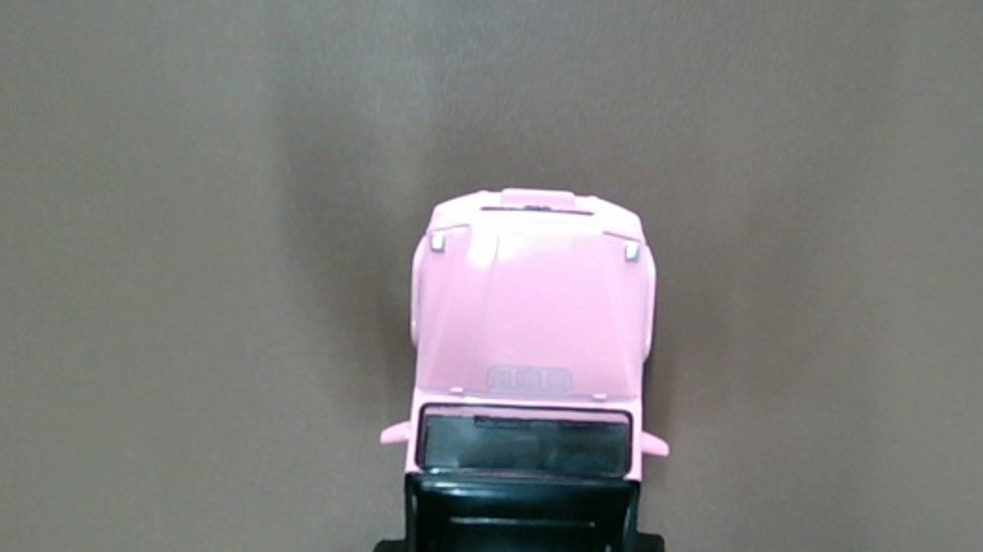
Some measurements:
<question>Tell me the distance from the camera to the pink jeep toy at (532, 286). No need to be exact.</question>
<answer>14 cm</answer>
<question>Would the pink jeep toy at (532, 286) go between two walls 2 cm apart? Answer yes or no.</question>
<answer>No</answer>
